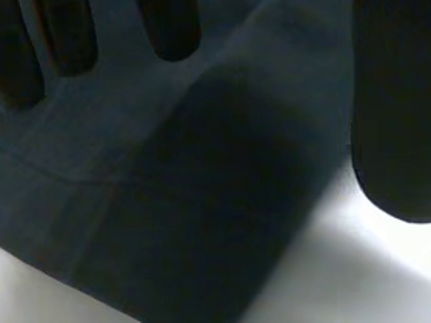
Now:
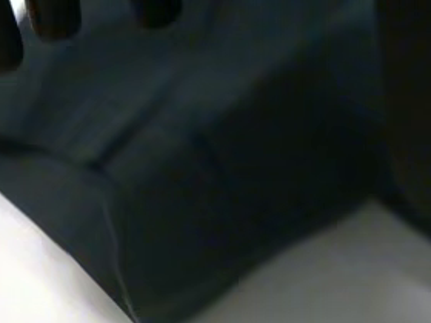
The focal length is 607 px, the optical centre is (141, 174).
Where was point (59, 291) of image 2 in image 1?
out of view
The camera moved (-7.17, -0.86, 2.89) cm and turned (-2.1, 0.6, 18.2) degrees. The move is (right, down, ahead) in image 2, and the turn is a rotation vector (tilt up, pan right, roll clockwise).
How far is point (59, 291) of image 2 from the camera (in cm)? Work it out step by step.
Same point in image 1: out of view, so can't triangulate
Depth: about 23.7 cm
